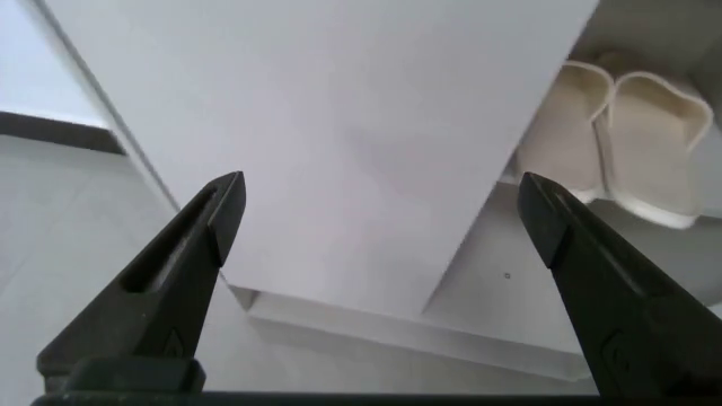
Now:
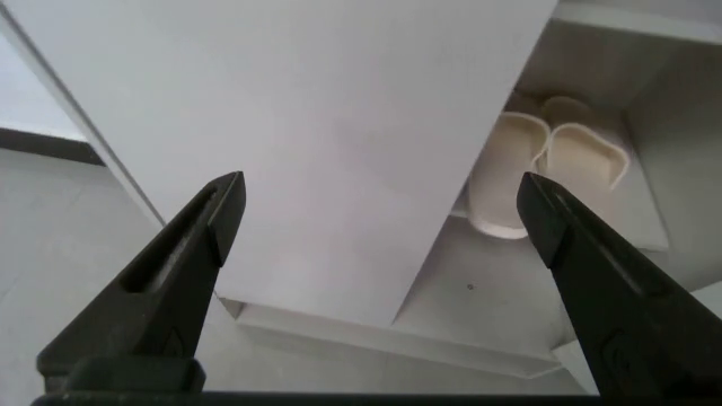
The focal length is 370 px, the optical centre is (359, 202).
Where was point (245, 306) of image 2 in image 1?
[258, 295]
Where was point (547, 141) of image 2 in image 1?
[609, 94]
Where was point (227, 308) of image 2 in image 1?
[238, 299]
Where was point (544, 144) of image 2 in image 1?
[605, 99]
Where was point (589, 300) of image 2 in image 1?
on the gripper
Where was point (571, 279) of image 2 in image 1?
on the gripper
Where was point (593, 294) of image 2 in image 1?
on the gripper
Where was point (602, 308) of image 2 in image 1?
on the gripper
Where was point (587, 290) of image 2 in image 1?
on the gripper
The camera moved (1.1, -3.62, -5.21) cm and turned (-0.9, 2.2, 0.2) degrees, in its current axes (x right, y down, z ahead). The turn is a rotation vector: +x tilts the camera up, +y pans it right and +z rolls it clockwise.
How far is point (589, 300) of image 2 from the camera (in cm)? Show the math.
Match in image 1: it moves with the camera, so can't triangulate
Depth by eye ≈ 9.3 cm
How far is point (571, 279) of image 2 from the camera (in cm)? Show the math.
Match in image 1: it moves with the camera, so can't triangulate
Depth by eye ≈ 10.1 cm
